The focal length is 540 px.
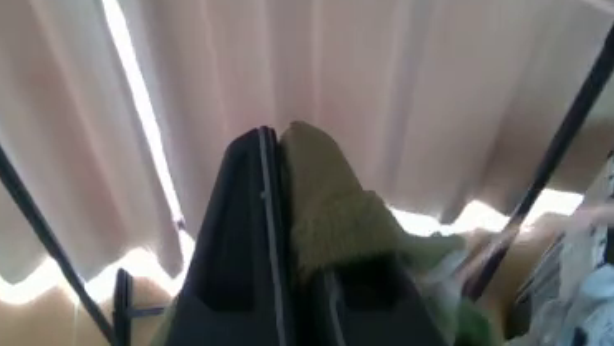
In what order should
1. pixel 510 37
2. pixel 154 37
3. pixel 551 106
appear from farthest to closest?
pixel 551 106, pixel 510 37, pixel 154 37

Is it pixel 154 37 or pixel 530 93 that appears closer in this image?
pixel 154 37

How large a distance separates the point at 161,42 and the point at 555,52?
1.933 feet

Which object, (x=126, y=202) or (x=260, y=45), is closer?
(x=260, y=45)

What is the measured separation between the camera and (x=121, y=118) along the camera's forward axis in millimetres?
778

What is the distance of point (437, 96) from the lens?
891mm

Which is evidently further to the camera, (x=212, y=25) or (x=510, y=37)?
(x=510, y=37)

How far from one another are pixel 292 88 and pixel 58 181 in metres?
0.43

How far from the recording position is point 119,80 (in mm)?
722

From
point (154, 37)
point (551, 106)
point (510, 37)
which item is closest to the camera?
point (154, 37)

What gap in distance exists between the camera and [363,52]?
773mm

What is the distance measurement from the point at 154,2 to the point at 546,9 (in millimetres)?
538

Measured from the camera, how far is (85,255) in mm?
1070

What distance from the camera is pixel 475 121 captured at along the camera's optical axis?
0.95 meters

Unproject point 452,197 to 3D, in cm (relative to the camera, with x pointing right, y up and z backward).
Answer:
(29.0, -5.0, -113.2)

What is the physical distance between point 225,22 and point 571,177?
0.82 meters

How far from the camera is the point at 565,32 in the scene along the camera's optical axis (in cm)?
83.4

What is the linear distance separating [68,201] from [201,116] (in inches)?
12.60

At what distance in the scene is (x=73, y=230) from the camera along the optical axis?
1.00m

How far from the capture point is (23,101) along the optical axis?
2.407 feet

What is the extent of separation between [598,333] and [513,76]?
0.41 m

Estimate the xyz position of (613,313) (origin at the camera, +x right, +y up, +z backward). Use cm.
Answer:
(35.3, -16.4, -66.9)

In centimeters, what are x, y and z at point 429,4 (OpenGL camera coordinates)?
(16.1, 22.5, -73.8)
